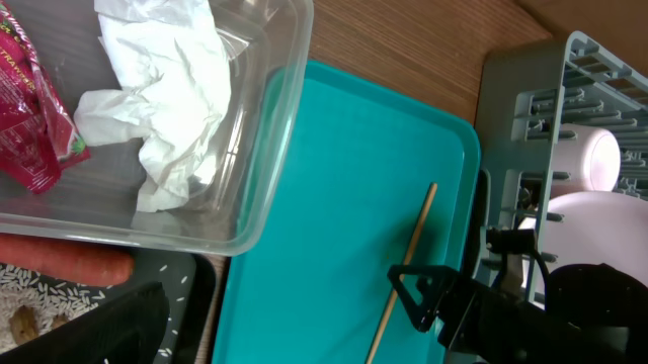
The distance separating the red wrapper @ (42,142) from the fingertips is 229 mm.
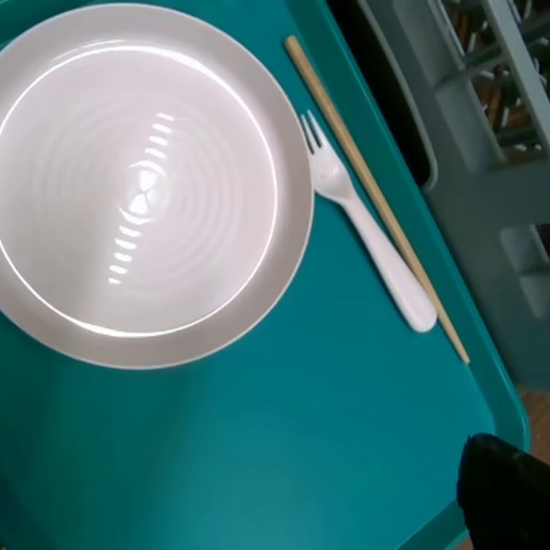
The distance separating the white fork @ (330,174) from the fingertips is 232 mm.
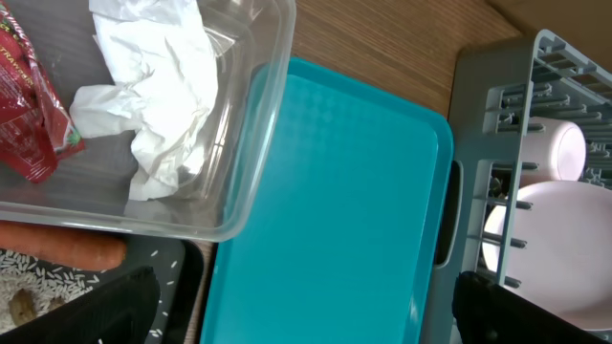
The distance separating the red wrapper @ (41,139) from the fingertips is 227 mm.
